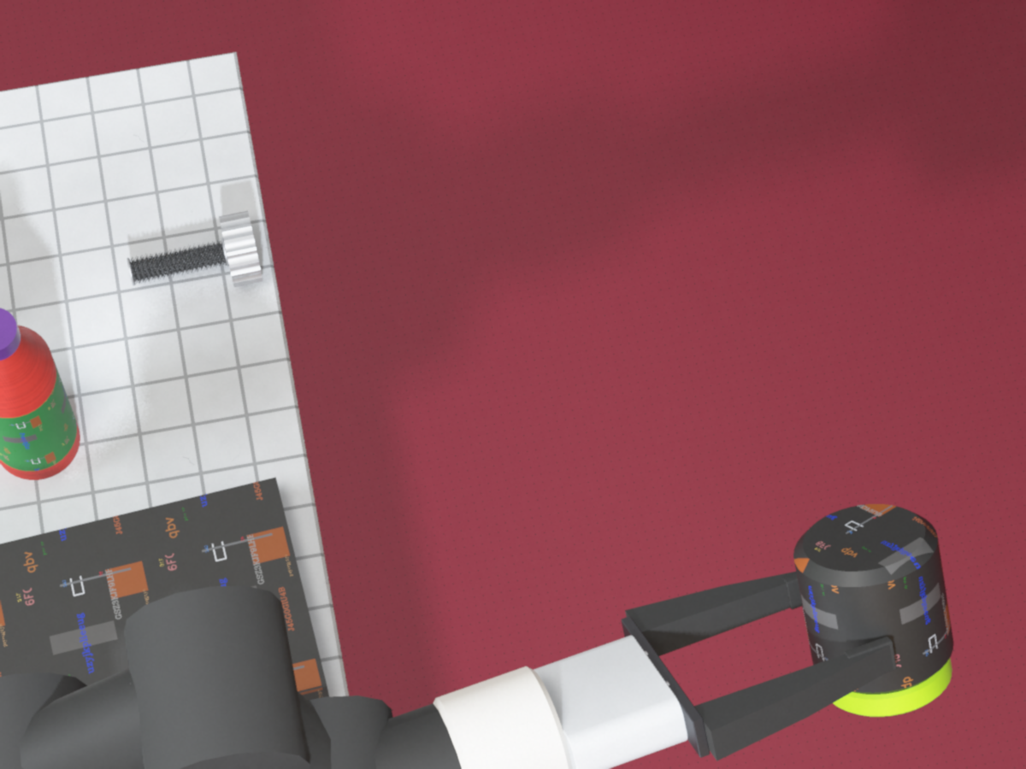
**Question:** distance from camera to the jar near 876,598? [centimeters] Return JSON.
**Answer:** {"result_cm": 148}

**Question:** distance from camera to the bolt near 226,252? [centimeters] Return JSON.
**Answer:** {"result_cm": 182}

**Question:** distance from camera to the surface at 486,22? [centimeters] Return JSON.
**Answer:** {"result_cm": 280}

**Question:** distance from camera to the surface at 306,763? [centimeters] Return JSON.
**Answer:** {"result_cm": 142}

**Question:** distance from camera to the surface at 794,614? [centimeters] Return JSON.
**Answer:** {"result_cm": 253}

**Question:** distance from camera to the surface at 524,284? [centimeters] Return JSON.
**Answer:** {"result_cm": 268}

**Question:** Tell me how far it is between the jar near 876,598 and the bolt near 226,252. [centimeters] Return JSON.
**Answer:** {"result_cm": 55}

